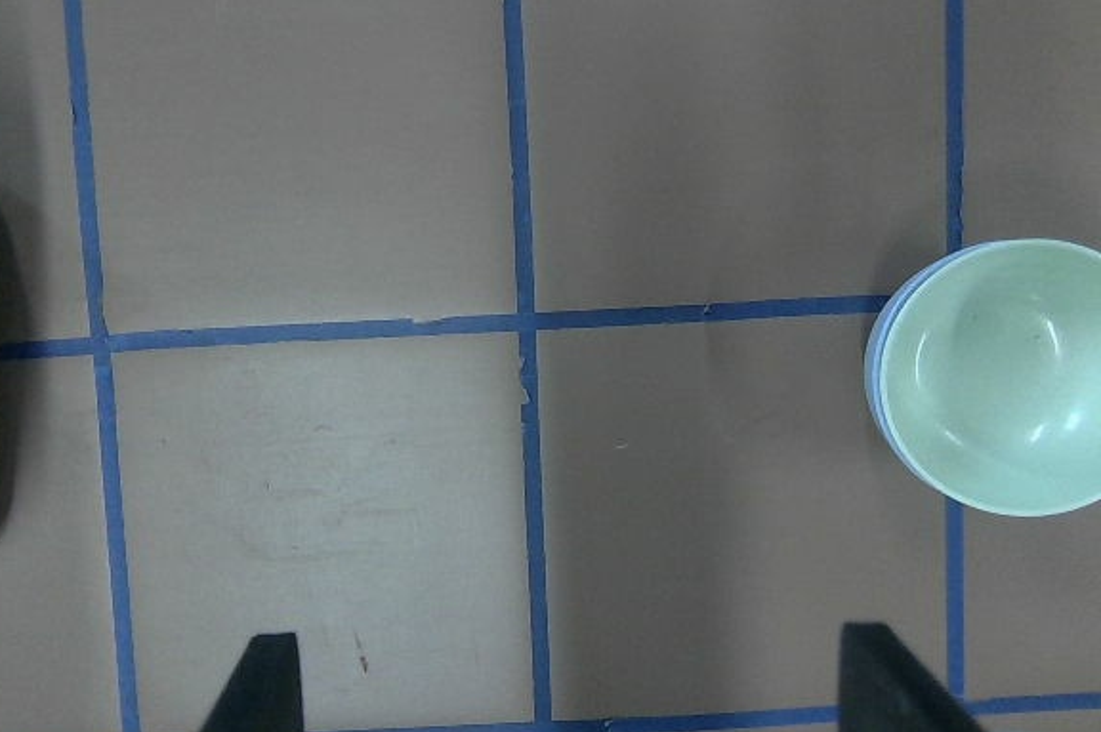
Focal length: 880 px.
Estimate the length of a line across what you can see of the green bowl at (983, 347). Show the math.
Real size ≈ 13.2 cm
Edges: (982, 244), (982, 509)
Size in the image = 509 - 244 = 265 px
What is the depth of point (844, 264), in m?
0.50
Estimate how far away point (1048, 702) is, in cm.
51.6
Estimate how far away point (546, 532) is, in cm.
51.0
